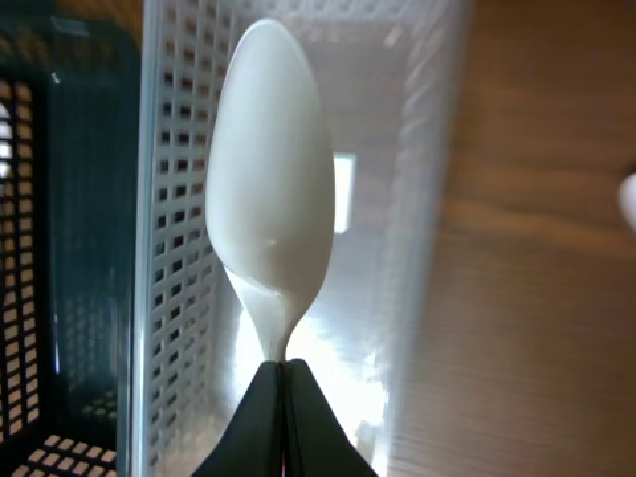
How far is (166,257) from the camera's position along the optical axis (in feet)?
0.682

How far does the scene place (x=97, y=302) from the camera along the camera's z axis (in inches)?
11.41

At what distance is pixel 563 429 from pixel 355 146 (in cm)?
20.8

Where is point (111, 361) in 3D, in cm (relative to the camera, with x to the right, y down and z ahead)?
(-14.9, 8.9, 29.7)

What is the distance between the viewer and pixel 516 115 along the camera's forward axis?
239 mm

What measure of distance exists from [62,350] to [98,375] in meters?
0.033

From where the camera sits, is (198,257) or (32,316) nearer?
(198,257)

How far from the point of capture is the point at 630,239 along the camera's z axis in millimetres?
244

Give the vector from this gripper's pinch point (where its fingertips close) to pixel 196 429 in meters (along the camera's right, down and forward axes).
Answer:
(-0.074, 0.097, 0.193)

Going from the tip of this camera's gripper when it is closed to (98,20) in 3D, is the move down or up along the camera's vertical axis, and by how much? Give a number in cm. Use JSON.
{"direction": "up", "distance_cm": 12.6}

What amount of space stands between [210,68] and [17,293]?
0.630 feet

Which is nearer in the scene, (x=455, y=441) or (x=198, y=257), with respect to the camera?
(x=198, y=257)

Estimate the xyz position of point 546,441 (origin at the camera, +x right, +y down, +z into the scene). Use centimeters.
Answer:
(13.7, 12.3, 27.2)

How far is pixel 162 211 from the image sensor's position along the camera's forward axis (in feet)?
0.652

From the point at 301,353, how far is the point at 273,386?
210 millimetres

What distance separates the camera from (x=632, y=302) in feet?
0.820

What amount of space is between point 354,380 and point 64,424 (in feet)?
0.734

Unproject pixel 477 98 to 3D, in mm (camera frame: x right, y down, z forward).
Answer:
(85, -75, 240)

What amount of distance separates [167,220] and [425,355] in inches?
6.88

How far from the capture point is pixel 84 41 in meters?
0.194

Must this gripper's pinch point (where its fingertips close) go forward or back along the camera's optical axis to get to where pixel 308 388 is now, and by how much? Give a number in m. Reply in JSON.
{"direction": "back", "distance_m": 0.017}

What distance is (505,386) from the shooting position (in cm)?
26.9

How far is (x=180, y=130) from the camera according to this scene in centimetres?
20.5

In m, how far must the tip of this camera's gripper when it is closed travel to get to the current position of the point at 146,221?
0.124
